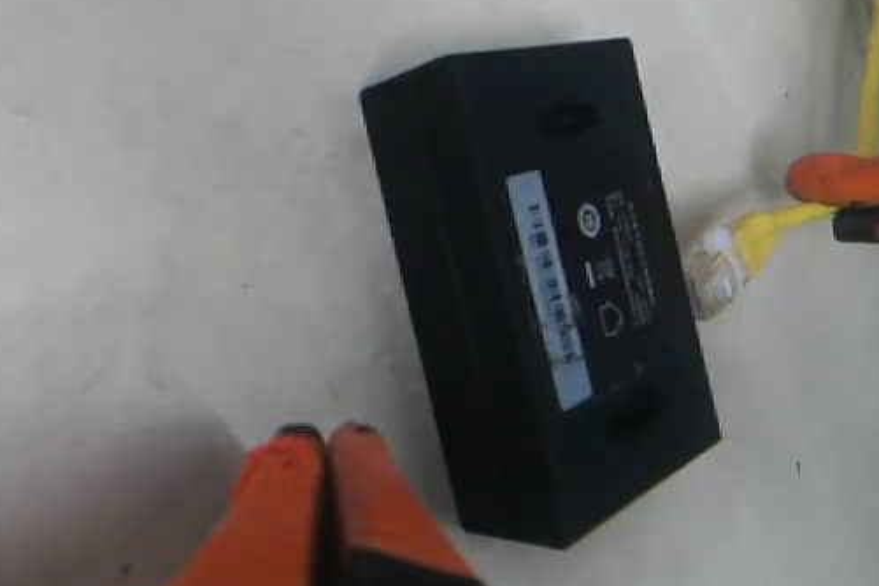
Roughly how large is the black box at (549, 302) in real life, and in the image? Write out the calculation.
Actual size ≈ 7.9 cm
Opposite edges: (491, 54), (601, 522)
Size in pixels = sqrt((601 - 491)^2 + (522 - 54)^2) = 481 px
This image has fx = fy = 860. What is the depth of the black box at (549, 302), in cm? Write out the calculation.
Distance = focal length * actual size / size in pixels = 860 * 7.9 / 481 = 14.1 cm
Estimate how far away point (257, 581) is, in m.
0.077
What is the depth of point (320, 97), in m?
0.147
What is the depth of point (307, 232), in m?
0.142
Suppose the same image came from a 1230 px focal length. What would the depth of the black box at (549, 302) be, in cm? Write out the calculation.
Distance = focal length * actual size / size in pixels = 1230 * 7.9 / 481 = 20.2 cm
